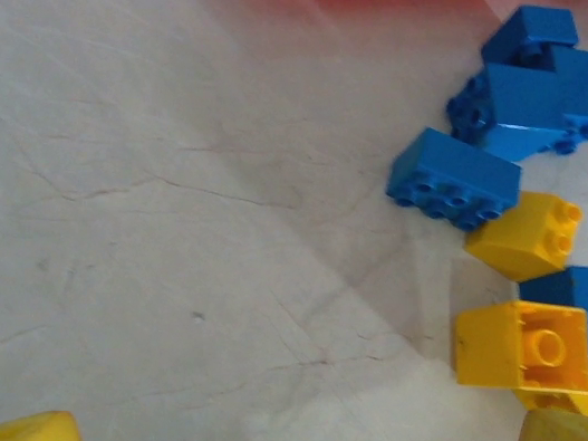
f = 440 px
If you faced the camera, which of your ears, left or right, would be nearer to the hollow yellow brick at (528, 245)?

left

As the wrist camera sees it, which direction, right or left, brings the gripper toward contact with the hollow yellow brick at (528, 245)?

right

To slide the square blue brick at (505, 112) away from the centre of the photo, which side of it should I push, left or right?

left

Would the centre of the photo get closer to the square blue brick at (505, 112) if the square blue brick at (505, 112) were nudged slightly leftward?

yes

